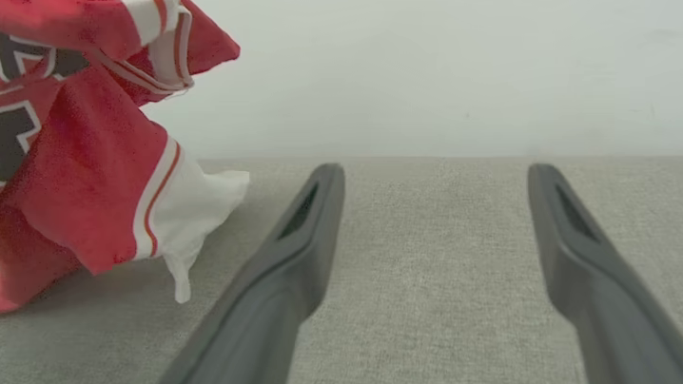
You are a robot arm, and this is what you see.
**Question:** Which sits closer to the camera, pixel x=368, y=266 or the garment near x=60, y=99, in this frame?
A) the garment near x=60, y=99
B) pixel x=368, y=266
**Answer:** A

